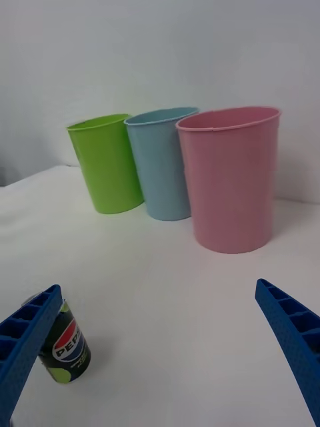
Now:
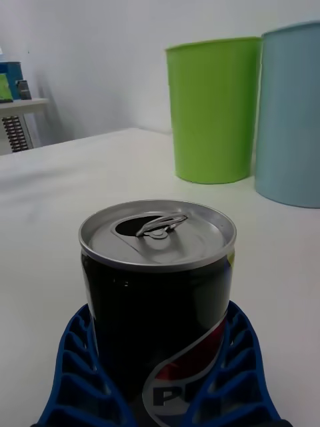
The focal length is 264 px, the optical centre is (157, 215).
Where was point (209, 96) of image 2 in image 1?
[102, 158]
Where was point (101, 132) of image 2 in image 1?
[30, 169]
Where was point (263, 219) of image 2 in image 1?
[146, 234]
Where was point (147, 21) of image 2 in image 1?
[53, 83]
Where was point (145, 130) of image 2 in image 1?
[69, 166]
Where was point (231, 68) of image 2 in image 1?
[112, 140]
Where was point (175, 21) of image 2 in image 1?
[75, 86]
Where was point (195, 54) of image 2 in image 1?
[87, 134]
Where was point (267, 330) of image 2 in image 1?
[137, 296]
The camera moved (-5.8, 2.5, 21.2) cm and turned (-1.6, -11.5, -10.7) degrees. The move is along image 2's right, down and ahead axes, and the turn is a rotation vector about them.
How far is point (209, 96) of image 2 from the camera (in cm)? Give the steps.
In image 1: (102, 158)
Lens distortion: small
With the camera's turn undone = (102, 158) rotated by (1.6, 11.5, 10.7) degrees = (167, 147)
Parallax in y = 147 - 96 = 51 px
Pixels from centre = 147 - 215 = -68 px
Depth = (focal length * move down - pixels from centre * move ahead) / parallax = (264 * 2.5 - (-68) * 21.2) / 51 = (660 - (-1441.6)) / 51 = 2101.6 / 51 = 41.2 cm
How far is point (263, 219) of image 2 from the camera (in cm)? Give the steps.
In image 1: (146, 234)
Lens distortion: small
With the camera's turn undone = (146, 234) rotated by (1.6, 11.5, 10.7) degrees = (196, 229)
Parallax in x = 196 - 263 = -67 px
Pixels from centre = 196 - 157 = 39 px
Depth = (focal length * move right - pixels from centre * move ahead) / parallax = (264 * (-5.8) - 39 * 21.2) / (-67) = (-1531.2 - 826.8) / (-67) = -2358 / (-67) = 35.2 cm
